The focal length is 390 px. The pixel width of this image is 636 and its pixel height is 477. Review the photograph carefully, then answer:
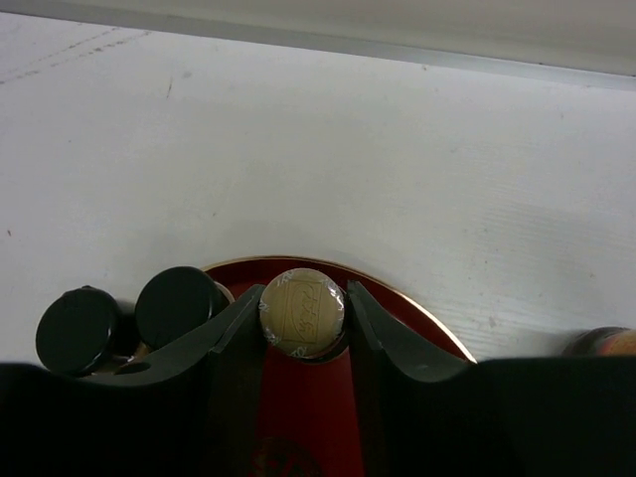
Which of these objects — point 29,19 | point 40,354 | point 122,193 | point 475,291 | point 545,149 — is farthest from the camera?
point 29,19

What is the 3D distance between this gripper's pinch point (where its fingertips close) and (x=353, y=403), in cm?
13.9

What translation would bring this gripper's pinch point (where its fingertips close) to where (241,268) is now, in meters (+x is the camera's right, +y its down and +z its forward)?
(-0.049, -0.001, 0.122)

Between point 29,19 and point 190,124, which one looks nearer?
point 190,124

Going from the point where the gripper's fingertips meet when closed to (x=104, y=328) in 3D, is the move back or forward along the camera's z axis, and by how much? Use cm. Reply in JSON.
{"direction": "forward", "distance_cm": 2.6}

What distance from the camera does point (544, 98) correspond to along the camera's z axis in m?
0.318

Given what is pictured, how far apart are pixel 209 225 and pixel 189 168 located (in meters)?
0.056

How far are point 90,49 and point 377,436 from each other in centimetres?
44.9

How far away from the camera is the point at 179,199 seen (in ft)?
1.039

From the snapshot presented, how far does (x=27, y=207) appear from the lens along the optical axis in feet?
1.074

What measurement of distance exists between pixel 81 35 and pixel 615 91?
19.39 inches

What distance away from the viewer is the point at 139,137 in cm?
34.0

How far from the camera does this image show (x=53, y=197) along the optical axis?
1.077ft

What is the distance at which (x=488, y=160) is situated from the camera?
30.5 centimetres

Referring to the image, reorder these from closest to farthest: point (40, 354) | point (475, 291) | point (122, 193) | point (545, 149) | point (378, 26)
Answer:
point (40, 354) → point (475, 291) → point (545, 149) → point (122, 193) → point (378, 26)

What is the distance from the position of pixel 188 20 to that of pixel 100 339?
0.335m

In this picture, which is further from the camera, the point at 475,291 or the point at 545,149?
the point at 545,149

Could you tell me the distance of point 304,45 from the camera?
1.173 ft

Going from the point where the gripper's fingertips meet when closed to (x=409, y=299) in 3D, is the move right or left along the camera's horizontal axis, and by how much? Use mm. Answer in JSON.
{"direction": "right", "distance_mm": 62}

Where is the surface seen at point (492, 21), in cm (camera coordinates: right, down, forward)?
(14.3, -18.3, 32.1)

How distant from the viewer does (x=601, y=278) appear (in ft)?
0.881

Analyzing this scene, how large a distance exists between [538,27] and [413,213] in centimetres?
18.8

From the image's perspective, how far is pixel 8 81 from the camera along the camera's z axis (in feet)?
1.233

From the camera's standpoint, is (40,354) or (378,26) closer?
(40,354)

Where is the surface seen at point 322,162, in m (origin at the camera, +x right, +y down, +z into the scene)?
(0.002, -0.064, 0.316)

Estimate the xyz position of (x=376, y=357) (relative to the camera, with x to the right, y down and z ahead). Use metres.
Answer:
(0.011, 0.023, 0.078)

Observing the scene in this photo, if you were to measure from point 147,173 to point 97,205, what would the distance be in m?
0.048
